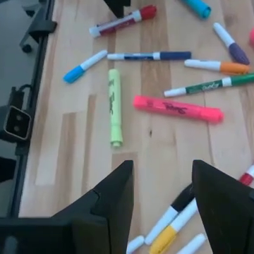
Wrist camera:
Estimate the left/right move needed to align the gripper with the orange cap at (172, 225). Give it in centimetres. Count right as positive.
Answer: 2.5
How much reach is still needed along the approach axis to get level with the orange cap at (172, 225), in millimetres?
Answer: 106
